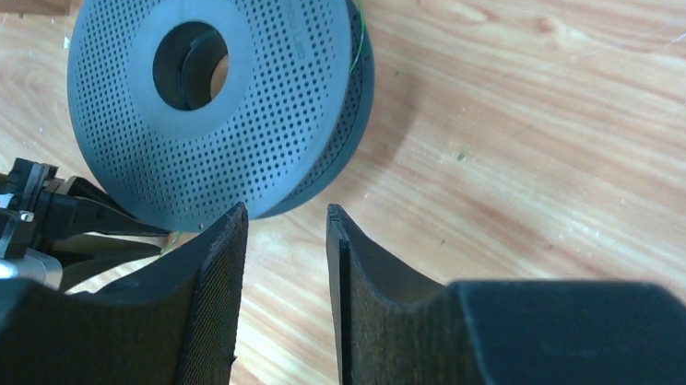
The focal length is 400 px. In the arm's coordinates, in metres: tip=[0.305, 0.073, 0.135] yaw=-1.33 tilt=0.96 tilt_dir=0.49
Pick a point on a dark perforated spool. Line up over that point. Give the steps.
Dark perforated spool: at (254, 149)
Spot straight below the gripper: (358, 199)
Gap right in the image ≈ -0.044 m
Gap up in the image ≈ 0.029 m
Image right, in the arm's axes = (cos(yaw), sin(yaw)) = (cos(-1.33), sin(-1.33)) = (0.238, -0.971)
Image up, in the arm's axes = (-sin(yaw), cos(yaw)) = (0.971, 0.238)
Move = gap right × image right + gap up × image up = -0.044 × (0.238, -0.971) + 0.029 × (0.971, 0.238) = (0.018, 0.050) m
New position = tip + move = (0.305, 0.073) + (0.018, 0.050) = (0.323, 0.123) m
Distance to move = √(0.018² + 0.050²) = 0.053 m
Lined up already (within 0.02 m)? 0.053 ≥ 0.02, so no
